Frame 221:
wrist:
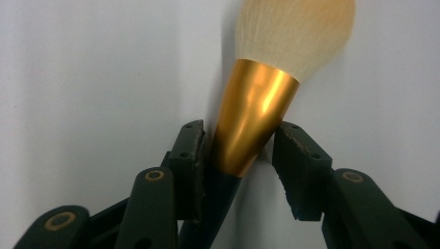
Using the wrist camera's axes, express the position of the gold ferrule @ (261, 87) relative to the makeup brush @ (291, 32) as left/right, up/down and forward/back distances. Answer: Left by 0.4 in, down by 0.8 in, forward by 0.0 in
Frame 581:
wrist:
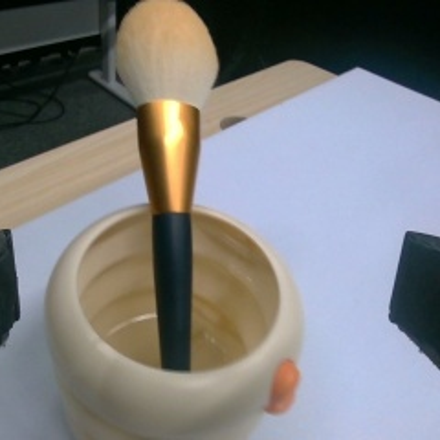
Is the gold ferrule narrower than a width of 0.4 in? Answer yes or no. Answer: No
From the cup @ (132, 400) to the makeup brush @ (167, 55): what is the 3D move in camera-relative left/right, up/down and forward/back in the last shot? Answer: Right by 0.4 in, up by 5.1 in, forward by 1.6 in
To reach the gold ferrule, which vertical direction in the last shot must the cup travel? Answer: Up
